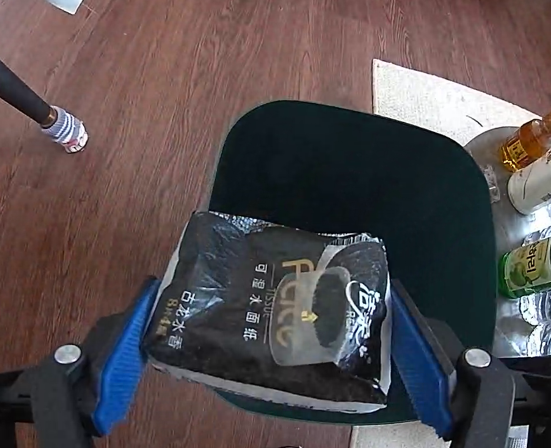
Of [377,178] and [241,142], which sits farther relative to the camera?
[377,178]

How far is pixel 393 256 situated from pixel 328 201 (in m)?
0.106

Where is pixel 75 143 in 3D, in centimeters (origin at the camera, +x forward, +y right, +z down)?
(50.2, -31.8, -12.2)

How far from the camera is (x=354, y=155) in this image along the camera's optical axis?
318 millimetres

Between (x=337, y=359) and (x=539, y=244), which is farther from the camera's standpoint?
(x=539, y=244)

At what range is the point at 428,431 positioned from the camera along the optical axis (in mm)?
465

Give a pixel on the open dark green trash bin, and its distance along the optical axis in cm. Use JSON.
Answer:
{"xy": [320, 151], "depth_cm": 31.8}

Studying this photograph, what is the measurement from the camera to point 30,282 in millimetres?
455

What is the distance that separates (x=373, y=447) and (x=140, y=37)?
81.4 centimetres

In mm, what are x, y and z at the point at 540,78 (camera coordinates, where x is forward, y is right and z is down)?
(732, 731, -376)

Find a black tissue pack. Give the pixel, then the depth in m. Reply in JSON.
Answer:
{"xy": [273, 316], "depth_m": 0.099}

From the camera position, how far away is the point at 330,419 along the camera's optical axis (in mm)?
206

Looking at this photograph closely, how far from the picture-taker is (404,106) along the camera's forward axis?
620 mm

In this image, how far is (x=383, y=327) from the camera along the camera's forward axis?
0.100 metres

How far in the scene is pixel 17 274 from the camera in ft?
1.490

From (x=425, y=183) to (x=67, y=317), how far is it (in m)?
0.495

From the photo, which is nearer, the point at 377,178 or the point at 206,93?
the point at 377,178

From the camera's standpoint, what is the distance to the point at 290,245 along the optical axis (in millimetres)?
112

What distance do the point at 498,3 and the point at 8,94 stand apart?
124.2 centimetres
